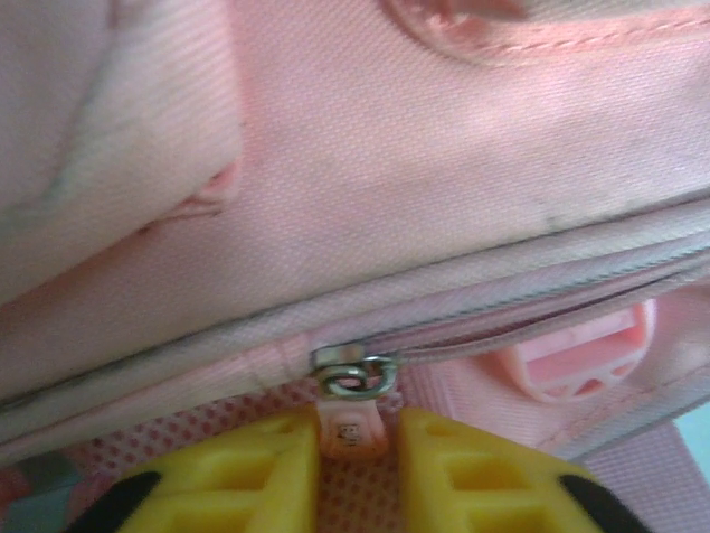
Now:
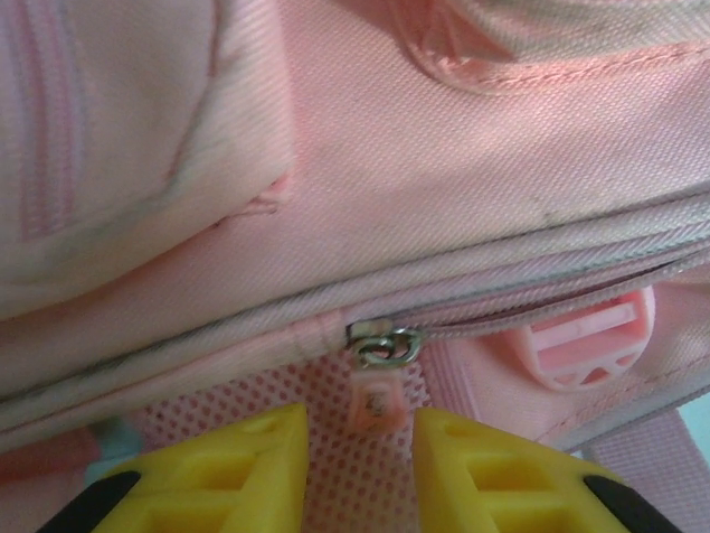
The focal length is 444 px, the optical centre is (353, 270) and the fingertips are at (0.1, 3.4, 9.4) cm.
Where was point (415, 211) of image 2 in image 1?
[396, 214]
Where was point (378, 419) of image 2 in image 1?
[353, 449]
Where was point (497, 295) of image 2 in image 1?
[488, 313]
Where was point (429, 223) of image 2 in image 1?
[413, 230]
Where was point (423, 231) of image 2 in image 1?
[405, 239]
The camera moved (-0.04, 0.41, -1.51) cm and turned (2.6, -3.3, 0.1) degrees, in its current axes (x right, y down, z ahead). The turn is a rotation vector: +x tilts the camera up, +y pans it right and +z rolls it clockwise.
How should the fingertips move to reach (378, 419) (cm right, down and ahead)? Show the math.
Match in image 1: (353, 449)
Lens distortion: small
Without the rotation = (353, 449) rotated by (-2.6, 3.3, -0.1) degrees = (379, 473)
Disparity in y = 473 - 419 = 54 px
Pixels from centre = 473 - 270 = 203 px
Depth = (focal length * move down - pixels from centre * move ahead) / disparity = (444 * 0.41 - 203 * (-1.51)) / 54 = (182.04 - (-306.53)) / 54 = 488.57 / 54 = 9.0 cm
Right of the camera = (x - centre x) * depth / focal length = (378 - 353) * 9.0 / 444 = 0.5 cm
Down from the camera = (y - centre y) * depth / focal length = (419 - 270) * 9.0 / 444 = 3.0 cm
Offset = (right, down, depth) - fingertips = (0.5, 3.0, 9.0) - (0.1, 3.4, 9.4) = (0.4, -0.4, -0.4) cm
Between the fingers? yes
